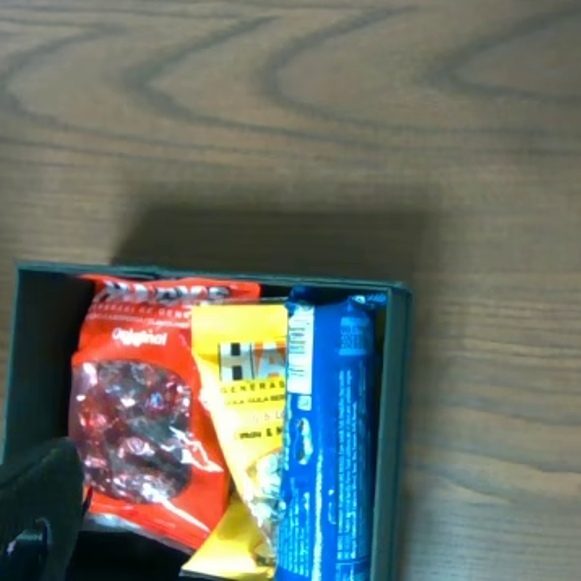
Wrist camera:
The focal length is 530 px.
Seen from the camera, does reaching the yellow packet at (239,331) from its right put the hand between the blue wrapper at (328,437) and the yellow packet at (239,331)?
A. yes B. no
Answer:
A
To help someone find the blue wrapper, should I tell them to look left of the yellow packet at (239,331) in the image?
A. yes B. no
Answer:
B
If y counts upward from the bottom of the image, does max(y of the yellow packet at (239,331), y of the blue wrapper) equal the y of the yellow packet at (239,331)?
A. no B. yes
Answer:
B
